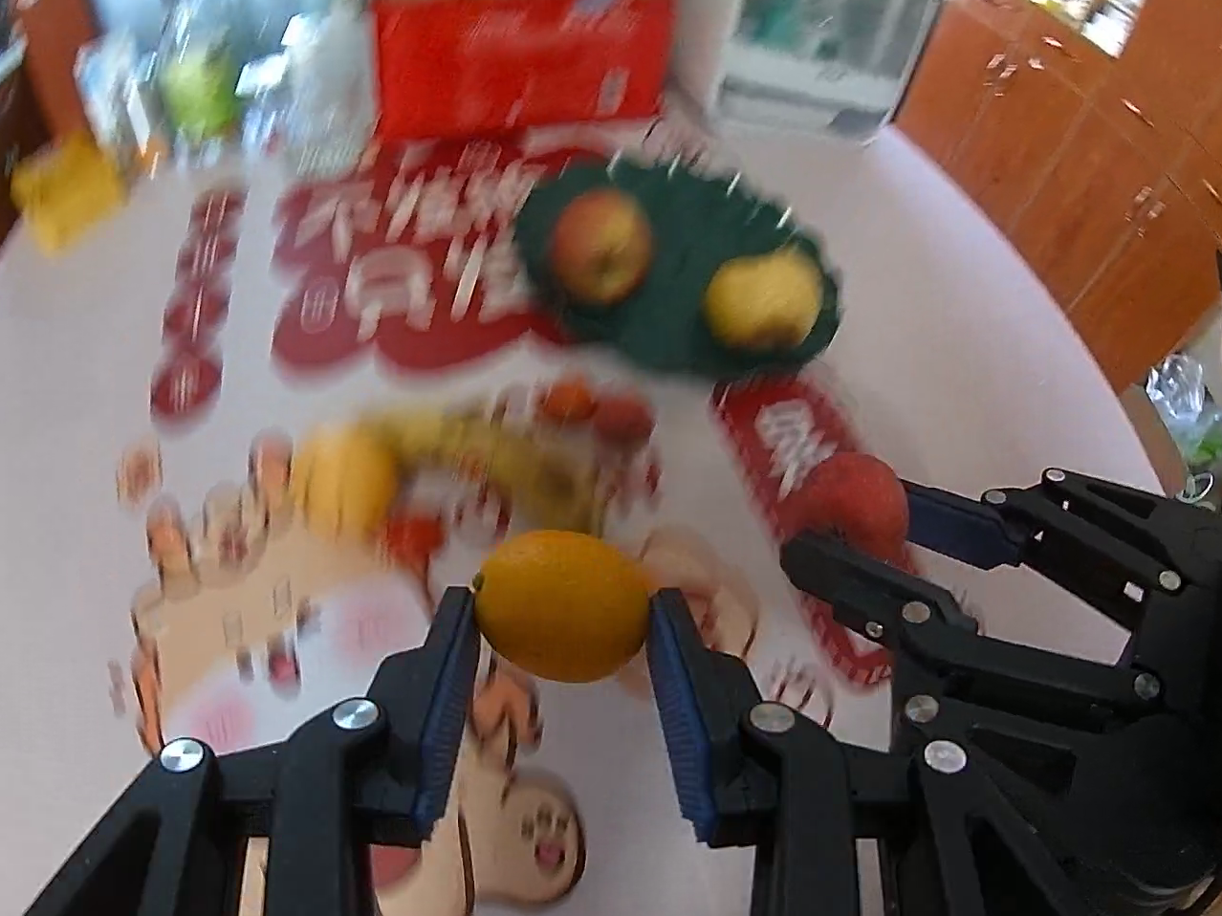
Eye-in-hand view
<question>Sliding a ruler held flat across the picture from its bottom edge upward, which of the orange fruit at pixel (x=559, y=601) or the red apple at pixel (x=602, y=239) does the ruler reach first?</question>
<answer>the orange fruit</answer>
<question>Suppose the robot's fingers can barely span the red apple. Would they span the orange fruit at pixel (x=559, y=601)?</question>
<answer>yes</answer>
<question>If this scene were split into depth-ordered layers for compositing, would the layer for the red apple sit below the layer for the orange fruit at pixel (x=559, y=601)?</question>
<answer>yes</answer>
